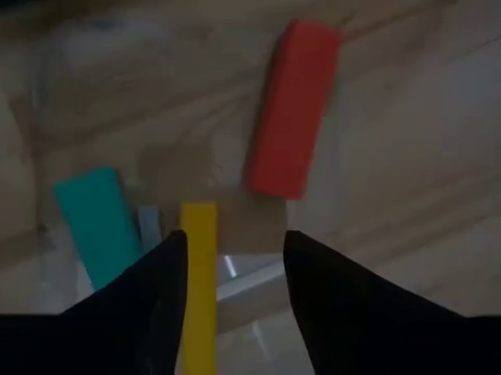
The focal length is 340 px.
**Question:** The distance from the gripper fingertips to the yellow bar at pixel (x=198, y=281) is what?
[a] 1.2 cm [b] 2.0 cm [c] 5.5 cm [d] 3.3 cm
**Answer:** [d]

**Question:** The distance from the gripper fingertips to the red bar at pixel (x=293, y=109) is what?
[a] 2.7 cm [b] 7.3 cm [c] 4.5 cm [d] 12.0 cm
**Answer:** [b]

**Question:** The distance from the gripper fingertips to the teal block is what?
[a] 6.9 cm [b] 3.7 cm
**Answer:** [a]

